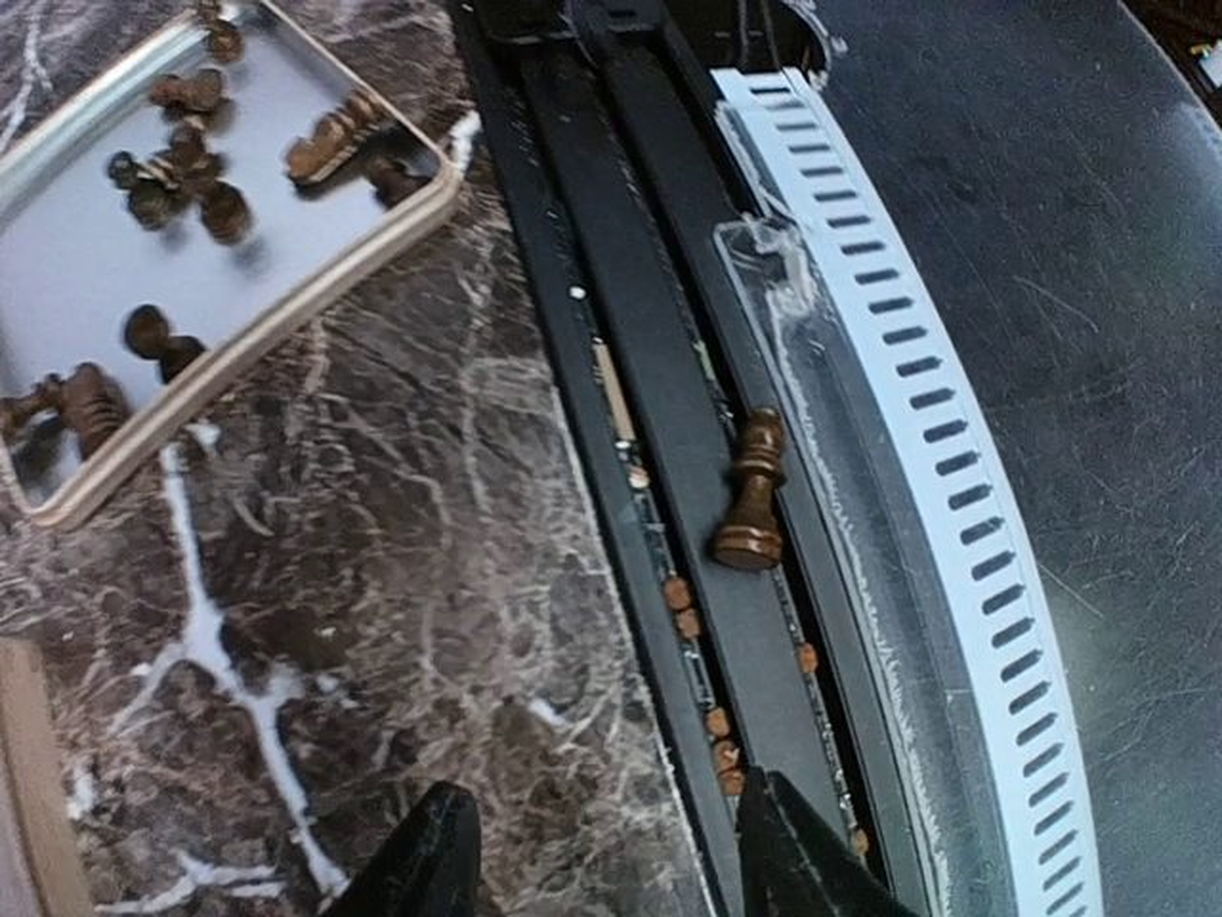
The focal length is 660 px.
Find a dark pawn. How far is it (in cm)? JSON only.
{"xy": [749, 543], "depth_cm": 15.9}
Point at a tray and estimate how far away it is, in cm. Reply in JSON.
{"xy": [79, 262], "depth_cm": 17.7}
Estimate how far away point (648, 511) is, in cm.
17.2
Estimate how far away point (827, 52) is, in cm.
22.4
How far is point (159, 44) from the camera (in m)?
0.193
